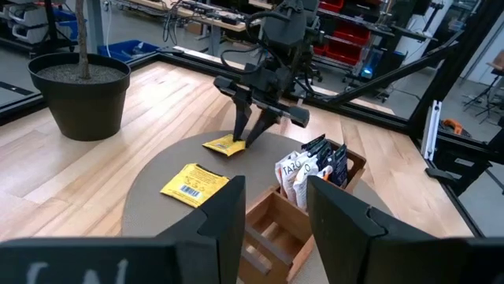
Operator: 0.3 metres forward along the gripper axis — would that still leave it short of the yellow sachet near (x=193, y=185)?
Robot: no
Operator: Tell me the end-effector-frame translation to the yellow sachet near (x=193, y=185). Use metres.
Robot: It's 0.093 metres left, 0.115 metres down and 0.209 metres forward.
